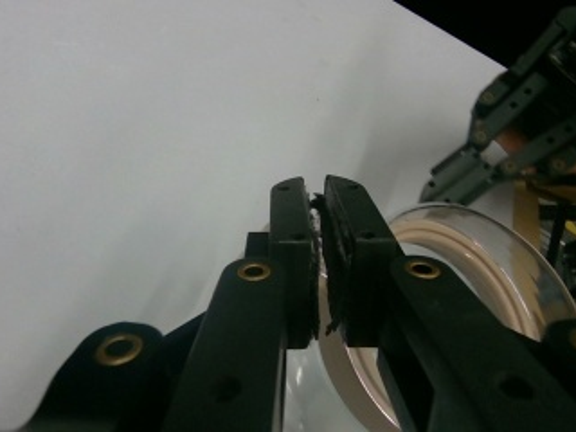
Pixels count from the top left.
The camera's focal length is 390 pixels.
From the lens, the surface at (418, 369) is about 6.8 cm away.
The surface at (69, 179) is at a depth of 20.2 cm.
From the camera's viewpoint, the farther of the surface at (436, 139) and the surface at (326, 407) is the surface at (436, 139).
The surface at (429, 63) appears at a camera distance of 37.3 cm.
